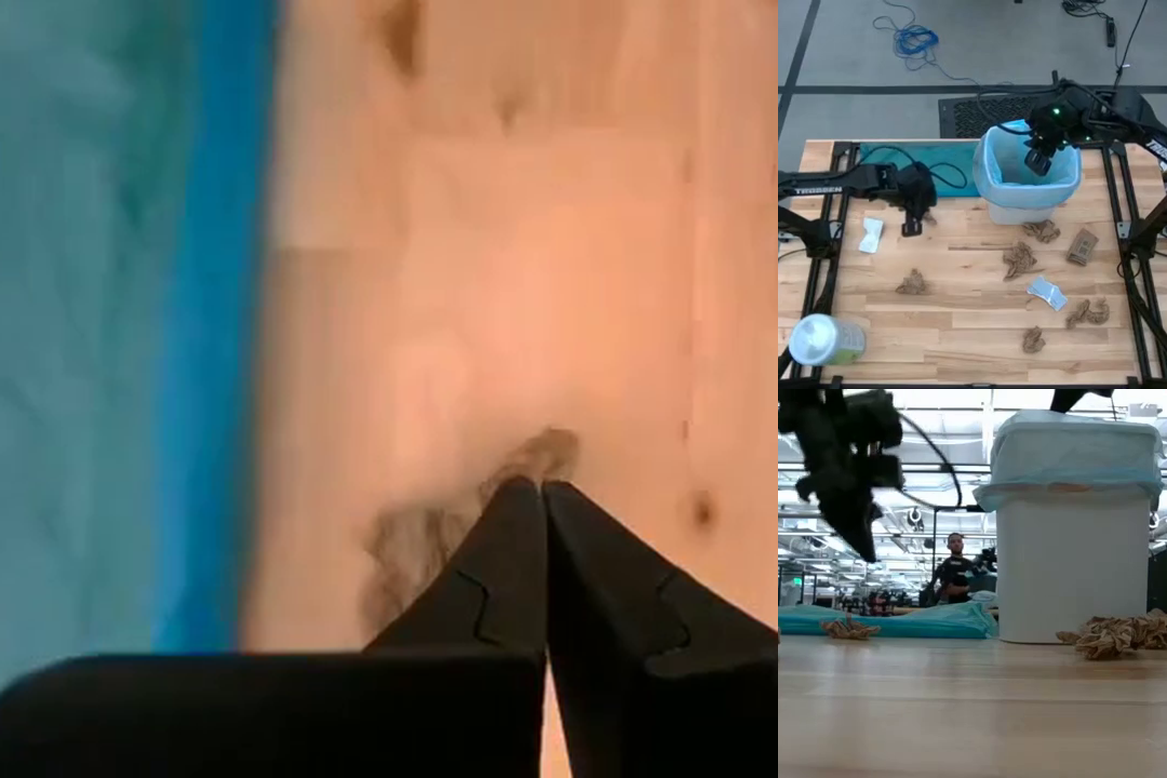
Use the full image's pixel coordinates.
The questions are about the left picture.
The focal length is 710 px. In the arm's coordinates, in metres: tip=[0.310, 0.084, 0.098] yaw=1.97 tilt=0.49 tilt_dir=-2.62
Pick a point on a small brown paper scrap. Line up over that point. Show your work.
Small brown paper scrap: at (436, 527)
Going straight down, the gripper lands at: (545, 504)
Error right in the picture: about -0.031 m
Error up in the picture: about -0.007 m
Picture right, in the arm's axes = (cos(yaw), sin(yaw)) = (cos(1.97), sin(1.97)) = (-0.389, 0.921)
Picture up, in the arm's axes = (-sin(yaw), cos(yaw)) = (-0.921, -0.389)
Move = error right * picture right + error up * picture up = -0.031 * (-0.389, 0.921) + (-0.007) * (-0.921, -0.389) = (0.019, -0.026) m
Target = tip + move = (0.310, 0.084) + (0.019, -0.026) = (0.329, 0.058) m
Distance to move = sqrt(0.019^2 + (-0.026)^2) = 0.032 m
Already lined up (within 0.02 m)? 0.032 >= 0.02, so no
